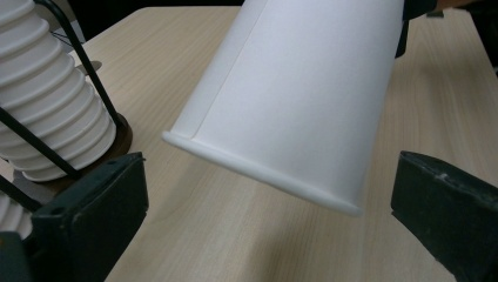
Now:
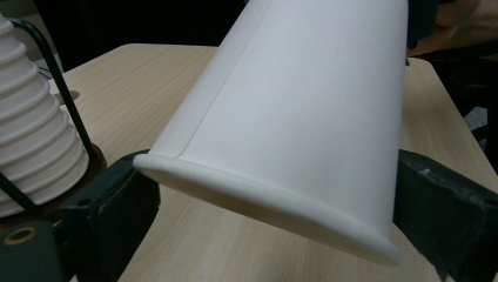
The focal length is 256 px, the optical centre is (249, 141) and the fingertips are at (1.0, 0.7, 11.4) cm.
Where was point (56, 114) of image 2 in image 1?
[83, 87]
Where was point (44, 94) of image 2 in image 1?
[70, 69]
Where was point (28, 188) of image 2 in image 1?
[68, 155]
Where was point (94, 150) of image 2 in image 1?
[120, 119]
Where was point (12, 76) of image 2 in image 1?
[40, 54]
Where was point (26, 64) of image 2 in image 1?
[51, 40]
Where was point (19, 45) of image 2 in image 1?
[42, 22]
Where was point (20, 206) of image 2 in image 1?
[63, 171]
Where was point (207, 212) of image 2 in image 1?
[225, 175]
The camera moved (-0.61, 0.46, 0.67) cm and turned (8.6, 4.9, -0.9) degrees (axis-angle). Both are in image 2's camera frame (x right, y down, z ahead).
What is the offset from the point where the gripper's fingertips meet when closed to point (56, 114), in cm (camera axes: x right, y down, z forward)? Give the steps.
In image 1: (83, 87)
Lens distortion: small
Without the rotation = (83, 87) rotated by (-8.6, -4.9, 0.9) degrees = (55, 121)
Parallax in y = 121 - 114 = 7 px, too small to triangulate
Depth by eye: about 19.1 cm
Right of the camera = (x - centre x) * depth / focal length = (56 - 249) * 19.1 / 256 = -14.4 cm
Down from the camera = (y - centre y) * depth / focal length = (114 - 141) * 19.1 / 256 = -2.0 cm
Offset = (right, down, depth) - fingertips = (-14.4, -2.0, 19.1) - (1.0, 0.7, 11.4) = (-15.4, -2.7, 7.7) cm
Between the fingers? no
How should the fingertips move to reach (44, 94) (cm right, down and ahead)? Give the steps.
In image 1: (70, 69)
Lens distortion: small
Without the rotation = (70, 69) rotated by (-8.6, -4.9, 0.9) degrees = (43, 103)
Parallax in y = 103 - 94 = 9 px, too small to triangulate
Depth by eye: about 18.1 cm
Right of the camera: about -14.7 cm
Down from the camera: about -3.4 cm
Offset = (right, down, depth) - fingertips = (-14.7, -3.4, 18.1) - (1.0, 0.7, 11.4) = (-15.7, -4.1, 6.7) cm
Between the fingers? no
